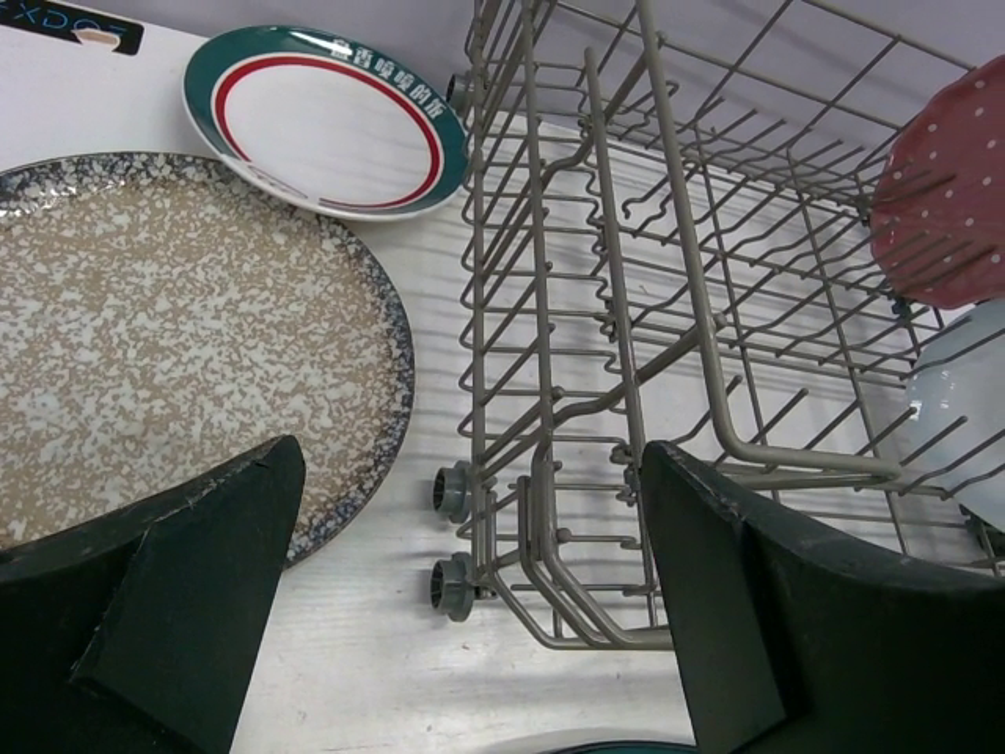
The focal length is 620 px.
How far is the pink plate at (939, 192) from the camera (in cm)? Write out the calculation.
Physical size ≈ 18.2 cm
Edges: (937, 95), (937, 305)
Size in the image = 305 - 95 = 210 px
Depth = focal length × physical size / size in the image = 620 × 18.2 / 210 = 53.7 cm
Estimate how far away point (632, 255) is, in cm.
49.9
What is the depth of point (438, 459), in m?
0.38
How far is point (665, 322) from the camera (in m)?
0.48
